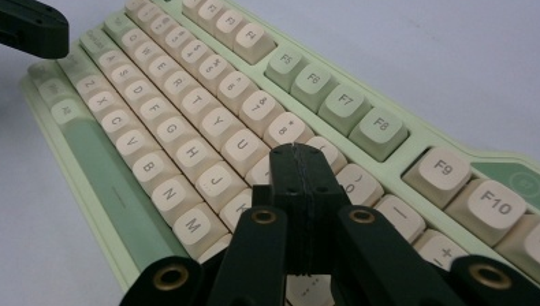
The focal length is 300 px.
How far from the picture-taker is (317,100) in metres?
0.138

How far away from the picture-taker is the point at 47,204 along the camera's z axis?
169 mm

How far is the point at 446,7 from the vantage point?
207mm

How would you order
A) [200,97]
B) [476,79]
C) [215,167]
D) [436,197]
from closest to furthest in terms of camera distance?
[436,197] < [215,167] < [200,97] < [476,79]

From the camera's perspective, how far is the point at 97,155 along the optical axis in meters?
0.147

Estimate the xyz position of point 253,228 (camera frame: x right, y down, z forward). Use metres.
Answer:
(-0.004, 0.017, 0.065)

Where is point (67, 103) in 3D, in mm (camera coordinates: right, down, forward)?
(-116, -29, 168)

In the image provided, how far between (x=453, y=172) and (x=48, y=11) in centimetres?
20.8

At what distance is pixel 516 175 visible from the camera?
0.112 metres

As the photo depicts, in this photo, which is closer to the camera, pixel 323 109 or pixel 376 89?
pixel 323 109

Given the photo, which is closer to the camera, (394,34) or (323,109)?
(323,109)

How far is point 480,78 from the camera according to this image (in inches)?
6.84

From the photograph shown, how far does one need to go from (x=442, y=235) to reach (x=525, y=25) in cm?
17.6

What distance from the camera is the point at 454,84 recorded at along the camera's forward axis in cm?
17.4

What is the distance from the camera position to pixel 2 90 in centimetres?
22.6

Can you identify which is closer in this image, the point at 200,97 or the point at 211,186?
the point at 211,186

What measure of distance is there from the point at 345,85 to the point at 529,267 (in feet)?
0.299

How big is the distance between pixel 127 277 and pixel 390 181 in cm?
11.3

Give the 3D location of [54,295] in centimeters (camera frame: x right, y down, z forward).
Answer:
(-10.4, 6.9, 14.3)

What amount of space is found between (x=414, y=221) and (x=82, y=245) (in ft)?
0.519

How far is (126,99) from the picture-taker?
0.165m

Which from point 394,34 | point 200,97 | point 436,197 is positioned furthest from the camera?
point 394,34

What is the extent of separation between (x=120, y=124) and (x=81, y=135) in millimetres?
23
